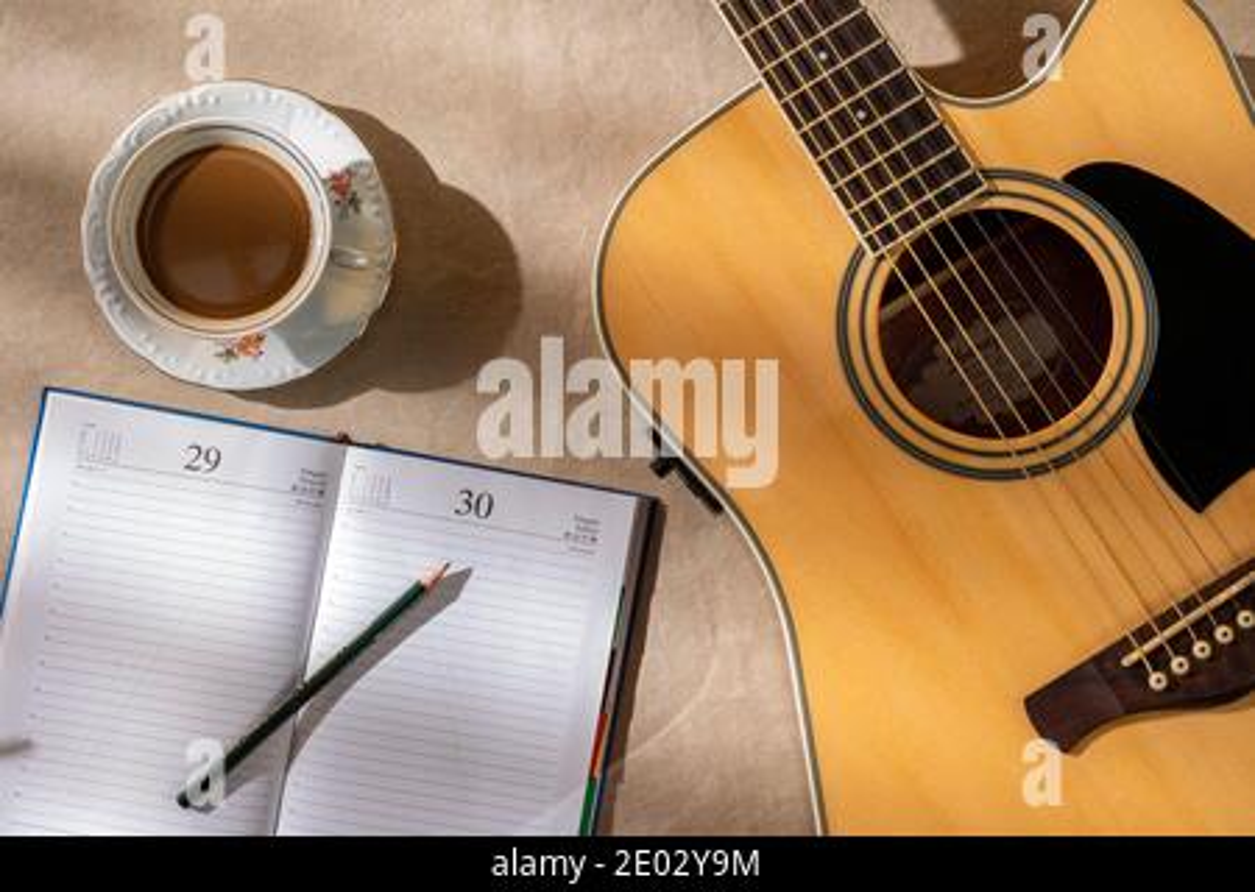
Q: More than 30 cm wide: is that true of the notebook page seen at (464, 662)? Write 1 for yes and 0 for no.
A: 0
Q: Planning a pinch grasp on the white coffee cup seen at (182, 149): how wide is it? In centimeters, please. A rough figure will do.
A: ~10 cm
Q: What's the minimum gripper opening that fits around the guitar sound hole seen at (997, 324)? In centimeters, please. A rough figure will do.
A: ~10 cm
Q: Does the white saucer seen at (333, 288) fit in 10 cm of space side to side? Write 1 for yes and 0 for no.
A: 0
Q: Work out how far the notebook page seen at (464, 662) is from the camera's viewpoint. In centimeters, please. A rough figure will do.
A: ~96 cm
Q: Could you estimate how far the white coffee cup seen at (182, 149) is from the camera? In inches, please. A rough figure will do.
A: ~36 in
